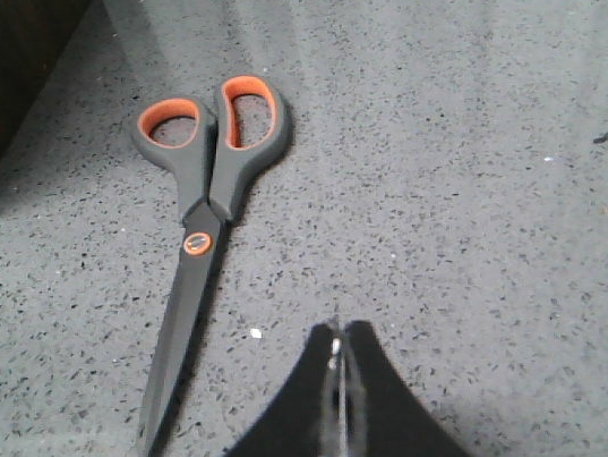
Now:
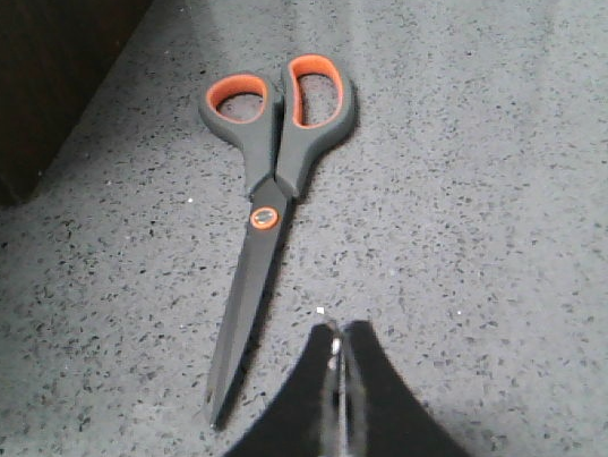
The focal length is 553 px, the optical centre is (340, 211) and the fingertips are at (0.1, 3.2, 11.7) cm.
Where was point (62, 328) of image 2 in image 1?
out of view
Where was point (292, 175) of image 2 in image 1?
[225, 197]
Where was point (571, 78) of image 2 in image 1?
[496, 88]
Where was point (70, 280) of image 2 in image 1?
out of view
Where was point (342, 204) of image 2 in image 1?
[277, 224]
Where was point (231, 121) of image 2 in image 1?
[164, 147]
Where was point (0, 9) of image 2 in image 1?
out of view
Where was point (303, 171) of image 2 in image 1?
[236, 193]
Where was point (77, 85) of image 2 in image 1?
[5, 113]
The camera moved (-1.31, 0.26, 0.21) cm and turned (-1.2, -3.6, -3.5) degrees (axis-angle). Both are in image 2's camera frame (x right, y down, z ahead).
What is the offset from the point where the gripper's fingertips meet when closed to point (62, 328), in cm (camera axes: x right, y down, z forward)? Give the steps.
In image 1: out of view, so can't triangulate
Depth by eye ≈ 20.5 cm
Right of the camera = (x - centre x) * depth / focal length = (62 - 340) * 20.5 / 553 = -10.3 cm
Down from the camera = (y - centre y) * depth / focal length = (328 - 211) * 20.5 / 553 = 4.3 cm
Offset = (right, down, depth) - fingertips = (-10.3, 4.3, 20.5) - (0.1, 3.2, 11.7) = (-10.4, 1.1, 8.8) cm
Between the fingers? no
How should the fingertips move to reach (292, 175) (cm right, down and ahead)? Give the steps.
In image 1: (225, 197)
Lens distortion: small
Corrected for the turn = (225, 197) rotated by (1.2, 3.6, 3.5) degrees = (262, 180)
Parallax in x = 262 - 292 = -30 px
Pixels from centre = 262 - 340 = -78 px
Depth = (focal length * move right - pixels from centre * move ahead) / parallax = (553 * (-1.31) - (-78) * 0.21) / (-30) = (-724.43 - (-16.38)) / (-30) = -708.05 / (-30) = 23.6 cm
Right of the camera = (x - centre x) * depth / focal length = (292 - 340) * 23.6 / 553 = -2.0 cm
Down from the camera = (y - centre y) * depth / focal length = (175 - 211) * 23.6 / 553 = -1.5 cm
Offset = (right, down, depth) - fingertips = (-2.0, -1.5, 23.6) - (0.1, 3.2, 11.7) = (-2.1, -4.7, 11.9) cm
Between the fingers? no
